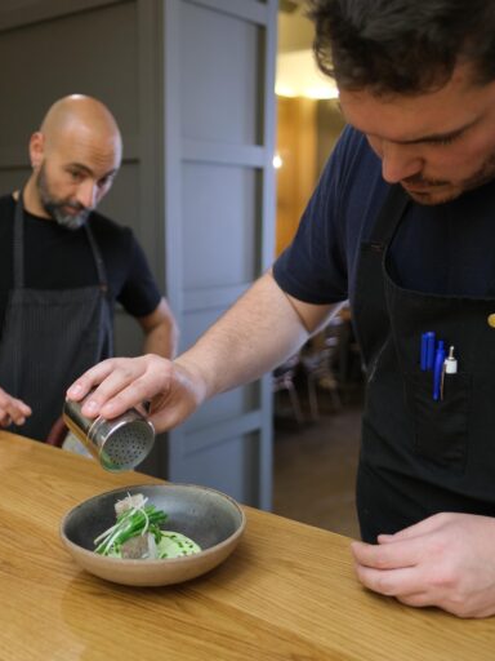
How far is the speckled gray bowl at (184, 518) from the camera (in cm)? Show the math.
Opposite edges: (60, 530), (244, 530)
Actual size: about 26.9 cm
Apparent size = 244 - 60 = 184 px
Focal length: about 740 px
Depth = focal length * actual size / apparent size = 740 * 26.9 / 184 = 108.2 cm
